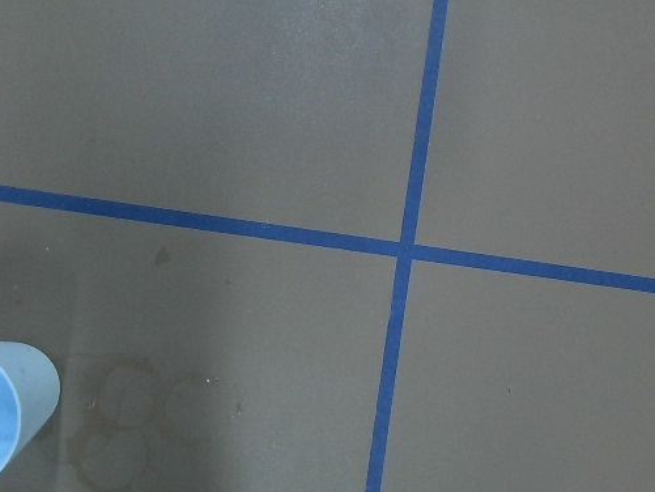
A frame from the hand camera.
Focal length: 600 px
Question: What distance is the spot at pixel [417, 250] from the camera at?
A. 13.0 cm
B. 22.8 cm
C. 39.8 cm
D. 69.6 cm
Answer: C.

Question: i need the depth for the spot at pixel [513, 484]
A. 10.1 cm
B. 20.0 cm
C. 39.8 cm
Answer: C.

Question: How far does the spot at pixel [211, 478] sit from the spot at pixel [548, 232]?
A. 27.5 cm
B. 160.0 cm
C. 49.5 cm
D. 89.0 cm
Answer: A.

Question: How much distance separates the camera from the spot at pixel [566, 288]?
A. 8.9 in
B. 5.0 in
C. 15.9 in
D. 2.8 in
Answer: C.

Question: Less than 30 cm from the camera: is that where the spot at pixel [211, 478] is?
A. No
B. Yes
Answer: A.

